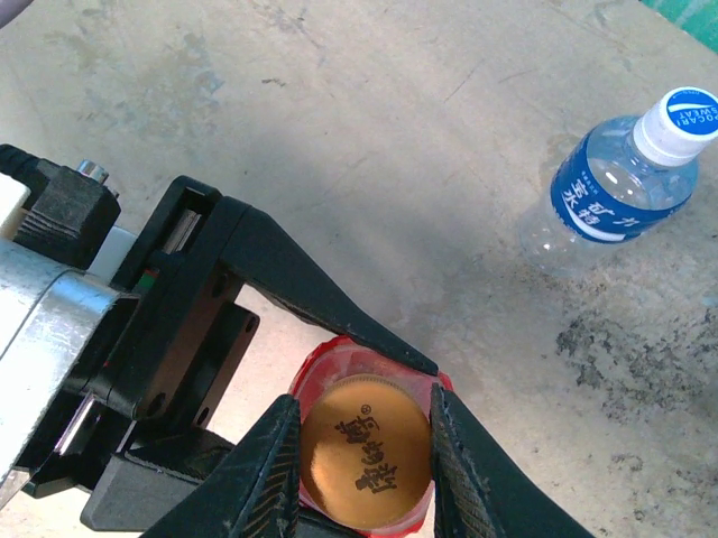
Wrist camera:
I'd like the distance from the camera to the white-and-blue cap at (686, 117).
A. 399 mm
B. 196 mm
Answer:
B
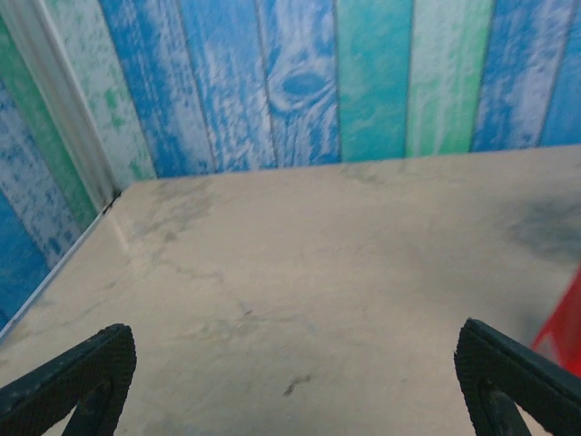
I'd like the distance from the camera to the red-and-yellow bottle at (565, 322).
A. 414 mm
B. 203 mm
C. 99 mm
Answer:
B
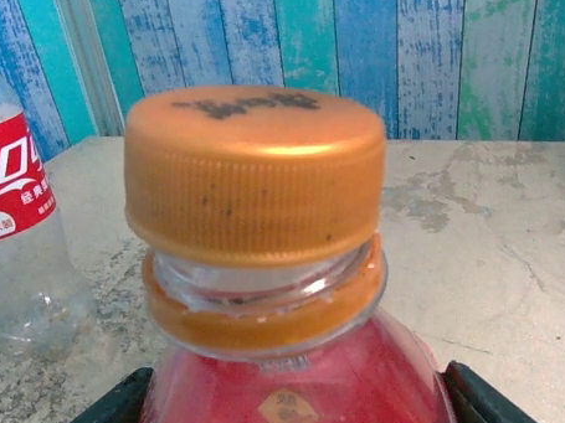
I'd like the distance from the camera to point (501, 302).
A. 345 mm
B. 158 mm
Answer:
A
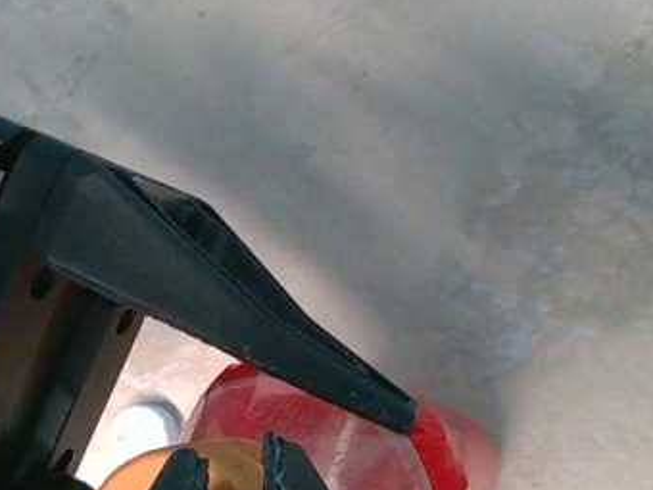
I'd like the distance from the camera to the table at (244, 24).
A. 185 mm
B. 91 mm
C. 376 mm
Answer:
C
